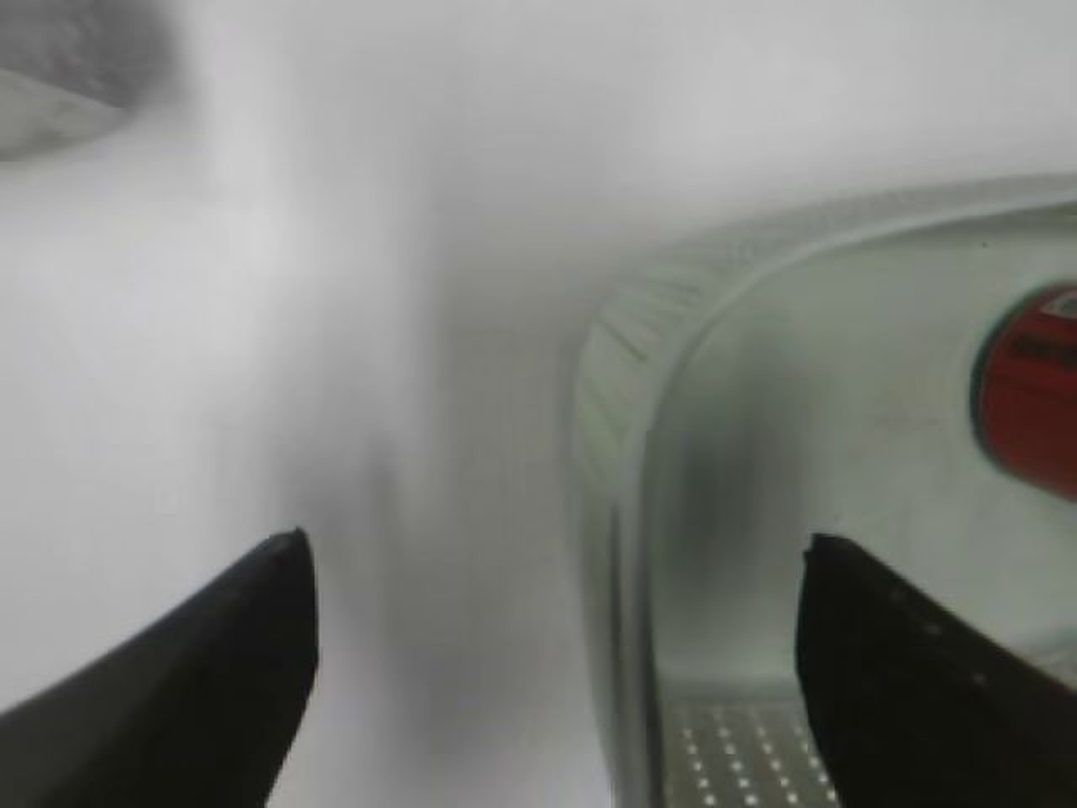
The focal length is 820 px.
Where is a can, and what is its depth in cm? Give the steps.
Location: (1030, 394)
Opposite edges: (1023, 297), (1023, 480)
Span in pixels = 480 − 297 = 183 px
Actual span ≈ 4.4 cm
Distance = focal length × actual span ÷ span in pixels = 820 × 4.4 ÷ 183 = 19.7 cm
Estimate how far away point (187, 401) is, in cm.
18.0
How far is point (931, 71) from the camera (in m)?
0.189
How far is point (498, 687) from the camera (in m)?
0.207
